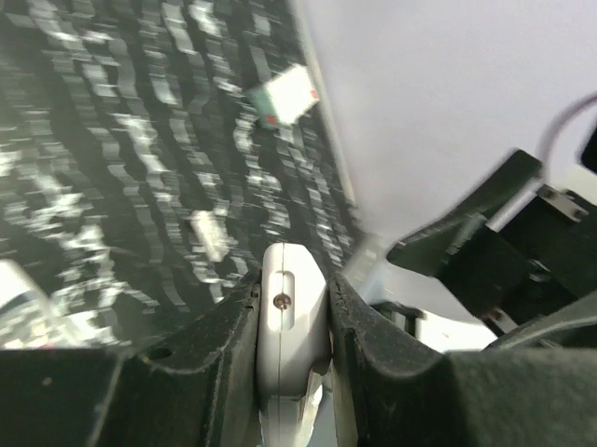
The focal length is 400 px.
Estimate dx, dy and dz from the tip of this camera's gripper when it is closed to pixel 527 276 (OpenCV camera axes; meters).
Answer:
(0.143, 0.013, 0.097)

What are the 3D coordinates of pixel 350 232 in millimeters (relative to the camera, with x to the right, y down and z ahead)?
(97, 17, 752)

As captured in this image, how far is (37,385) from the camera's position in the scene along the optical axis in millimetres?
32

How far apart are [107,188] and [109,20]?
0.158 meters

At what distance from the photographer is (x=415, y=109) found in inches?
28.03

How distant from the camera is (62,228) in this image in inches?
12.37

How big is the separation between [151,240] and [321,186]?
1.146ft

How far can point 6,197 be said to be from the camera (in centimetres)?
28.4

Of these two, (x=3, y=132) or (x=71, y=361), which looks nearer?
(x=71, y=361)

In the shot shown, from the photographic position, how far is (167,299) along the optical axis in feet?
1.284

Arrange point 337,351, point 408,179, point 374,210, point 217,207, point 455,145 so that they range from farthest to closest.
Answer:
point 374,210, point 408,179, point 455,145, point 217,207, point 337,351

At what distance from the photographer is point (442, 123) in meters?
0.699

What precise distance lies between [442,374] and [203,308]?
417 millimetres

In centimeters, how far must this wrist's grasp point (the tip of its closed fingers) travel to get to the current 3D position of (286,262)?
3.0

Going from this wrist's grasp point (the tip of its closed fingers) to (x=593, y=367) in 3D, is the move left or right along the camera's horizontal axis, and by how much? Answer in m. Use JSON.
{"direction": "right", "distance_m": 0.025}

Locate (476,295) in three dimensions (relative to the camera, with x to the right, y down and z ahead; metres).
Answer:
(0.116, 0.047, 0.260)

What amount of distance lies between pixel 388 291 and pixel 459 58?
489 millimetres

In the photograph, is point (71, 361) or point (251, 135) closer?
point (71, 361)

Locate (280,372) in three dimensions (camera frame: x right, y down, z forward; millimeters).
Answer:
(-5, 38, 103)

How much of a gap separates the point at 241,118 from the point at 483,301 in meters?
0.370

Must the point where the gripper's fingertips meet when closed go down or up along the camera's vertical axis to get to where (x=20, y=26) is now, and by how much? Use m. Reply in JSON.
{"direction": "up", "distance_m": 0.168}

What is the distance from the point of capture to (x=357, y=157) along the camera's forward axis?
2.643ft

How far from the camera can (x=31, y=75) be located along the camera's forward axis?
307 mm

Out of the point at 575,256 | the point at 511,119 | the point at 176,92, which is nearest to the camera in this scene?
the point at 575,256

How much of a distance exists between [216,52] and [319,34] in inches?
12.66

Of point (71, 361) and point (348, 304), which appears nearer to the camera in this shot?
point (71, 361)

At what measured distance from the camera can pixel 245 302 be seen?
0.108m
